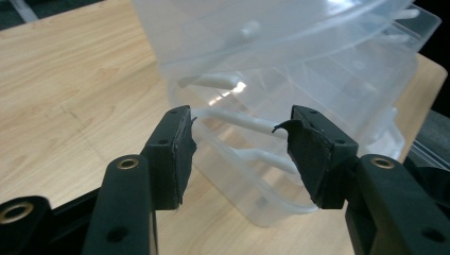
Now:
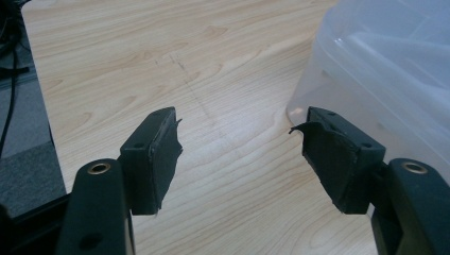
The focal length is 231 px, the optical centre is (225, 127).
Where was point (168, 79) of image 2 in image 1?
[60, 130]
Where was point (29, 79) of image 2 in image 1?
out of view
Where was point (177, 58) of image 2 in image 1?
[69, 108]
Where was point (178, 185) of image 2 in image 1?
hidden
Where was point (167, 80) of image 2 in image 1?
[59, 132]
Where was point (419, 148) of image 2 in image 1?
[241, 169]
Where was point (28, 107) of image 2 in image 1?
out of view
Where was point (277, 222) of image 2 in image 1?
[171, 242]
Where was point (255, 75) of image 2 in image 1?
[146, 112]
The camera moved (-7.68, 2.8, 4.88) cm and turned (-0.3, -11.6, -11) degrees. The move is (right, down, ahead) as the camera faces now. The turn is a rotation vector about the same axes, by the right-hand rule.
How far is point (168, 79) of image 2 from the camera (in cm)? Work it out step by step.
Match in image 1: (60, 130)
Lens distortion: small
Corrected for the turn = (60, 130) rotated by (0.3, 11.6, 11) degrees = (124, 105)
Disparity in x = 124 - 168 = -44 px
Pixels from centre = 124 - 225 = -101 px
Depth = (focal length * move right - pixels from centre * move ahead) / disparity = (231 * (-7.68) - (-101) * 4.88) / (-44) = (-1774.08 - (-492.88)) / (-44) = -1281.2 / (-44) = 29.1 cm
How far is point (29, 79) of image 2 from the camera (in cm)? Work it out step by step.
Match in image 1: out of view, so can't triangulate
Estimated depth: about 111.4 cm
